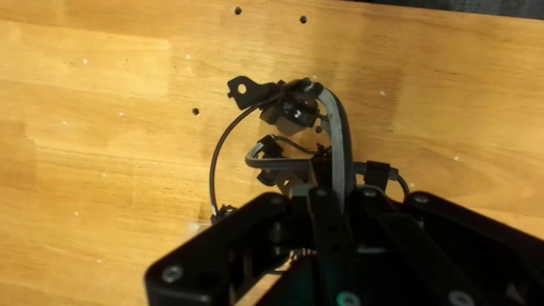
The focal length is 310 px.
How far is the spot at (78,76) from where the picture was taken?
Approx. 422 millimeters.

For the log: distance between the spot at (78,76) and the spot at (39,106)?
Approx. 76 millimeters.

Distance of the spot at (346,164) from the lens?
Approx. 145 millimeters.

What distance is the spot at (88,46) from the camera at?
Approx. 415 millimeters.

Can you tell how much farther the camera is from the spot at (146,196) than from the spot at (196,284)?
Approx. 347 millimeters.

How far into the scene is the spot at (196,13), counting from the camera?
Approx. 385 millimeters.

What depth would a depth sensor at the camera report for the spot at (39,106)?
Approx. 436 millimeters.

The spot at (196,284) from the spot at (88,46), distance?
Approx. 439 millimeters.

